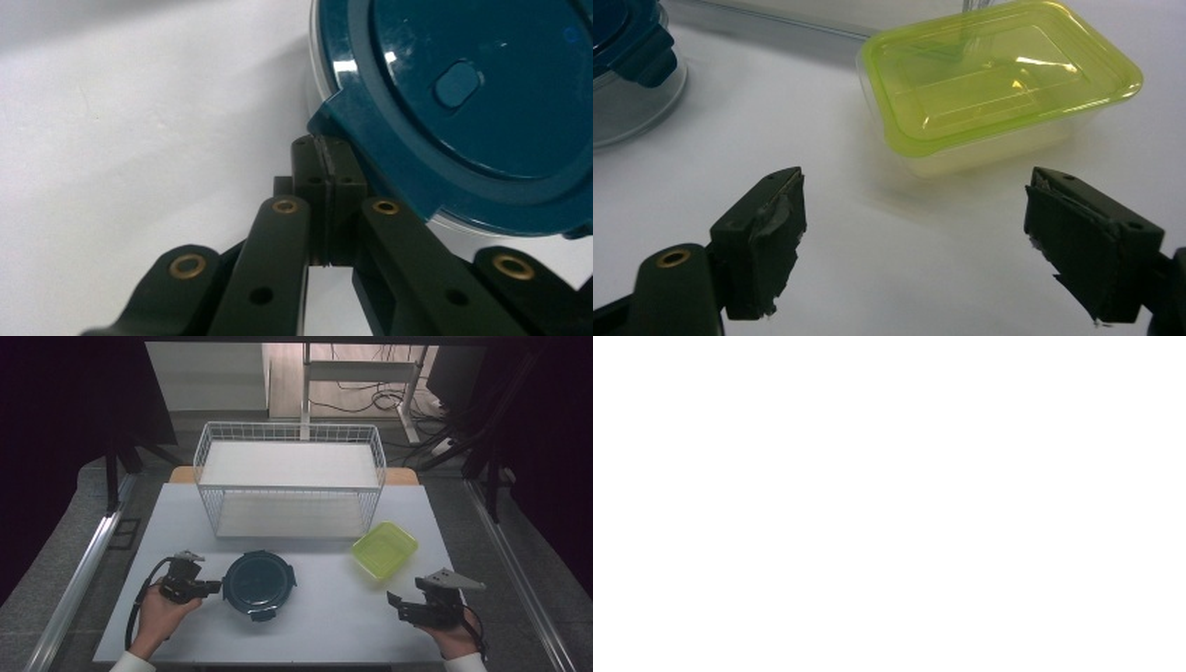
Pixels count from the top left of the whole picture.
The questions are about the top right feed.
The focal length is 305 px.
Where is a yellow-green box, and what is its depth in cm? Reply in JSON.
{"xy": [992, 90], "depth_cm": 23.5}
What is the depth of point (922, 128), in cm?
16.9
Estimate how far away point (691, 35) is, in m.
0.331
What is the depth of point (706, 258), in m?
0.064
